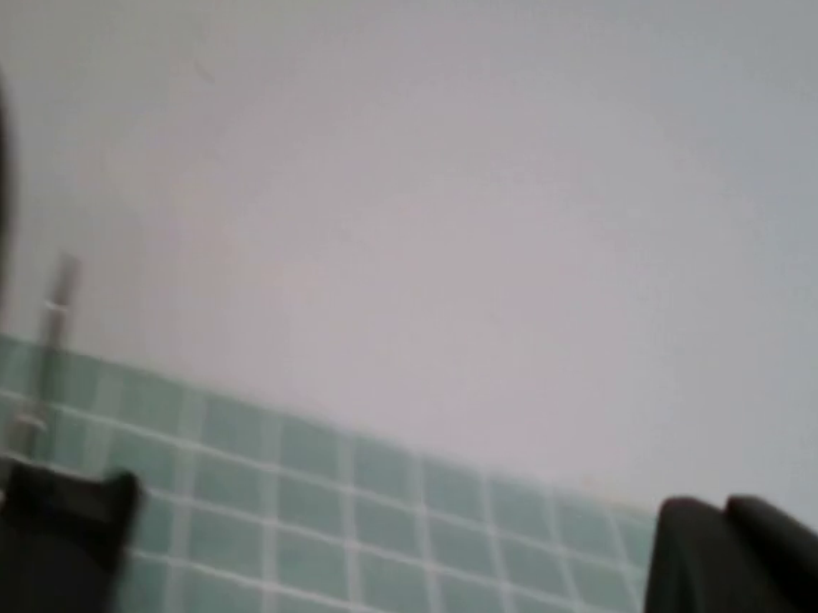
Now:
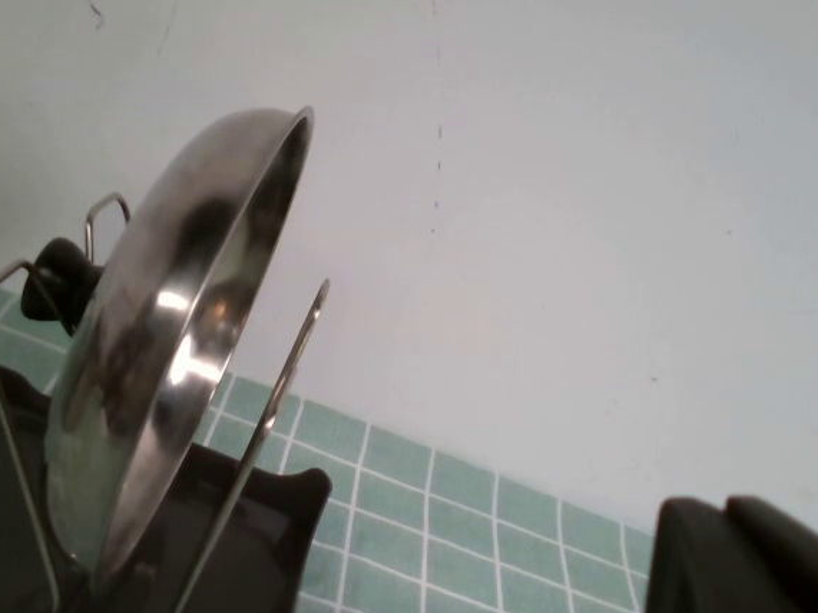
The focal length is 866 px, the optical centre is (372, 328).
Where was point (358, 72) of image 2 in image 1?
out of view
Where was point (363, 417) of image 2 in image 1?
[184, 378]
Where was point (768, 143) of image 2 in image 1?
[597, 65]
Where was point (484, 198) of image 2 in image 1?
[286, 136]
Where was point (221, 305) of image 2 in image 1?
out of view
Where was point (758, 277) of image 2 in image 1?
[592, 210]
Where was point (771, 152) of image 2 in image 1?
[601, 74]
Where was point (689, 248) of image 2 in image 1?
[518, 183]
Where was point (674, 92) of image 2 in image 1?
[489, 8]
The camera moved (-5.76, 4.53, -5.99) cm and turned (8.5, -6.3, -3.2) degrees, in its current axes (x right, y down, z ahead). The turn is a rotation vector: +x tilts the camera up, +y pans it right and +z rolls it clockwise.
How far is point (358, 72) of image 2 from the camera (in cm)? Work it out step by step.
Match in image 1: out of view, so can't triangulate
Depth ≈ 48.5 cm
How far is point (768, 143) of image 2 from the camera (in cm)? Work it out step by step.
Match in image 1: (597, 65)
Lens distortion: small
Corrected for the turn = (597, 65) rotated by (-8.5, 6.3, 3.2) degrees = (704, 209)
Shift in y = 209 - 143 = 66 px
Pixels from centre = 209 - 328 = -119 px
Depth = (focal length * move down - pixels from centre * move ahead) / shift = (866 * 4.53 - (-119) * (-5.99)) / 66 = (3922.98 - 712.81) / 66 = 3210.17 / 66 = 48.6 cm
